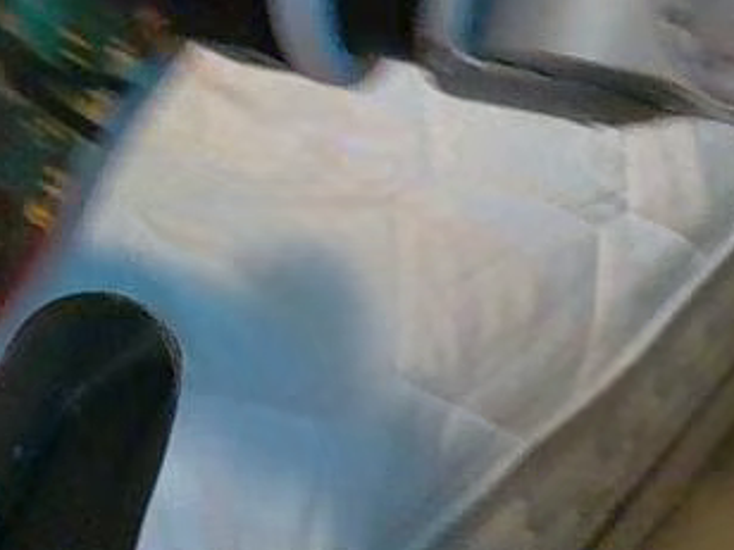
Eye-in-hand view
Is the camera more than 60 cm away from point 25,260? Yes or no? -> no
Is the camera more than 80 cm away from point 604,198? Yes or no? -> no
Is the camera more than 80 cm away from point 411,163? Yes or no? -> no
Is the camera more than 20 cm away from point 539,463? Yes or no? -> yes
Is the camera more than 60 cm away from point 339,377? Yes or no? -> no
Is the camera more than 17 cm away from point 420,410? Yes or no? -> yes
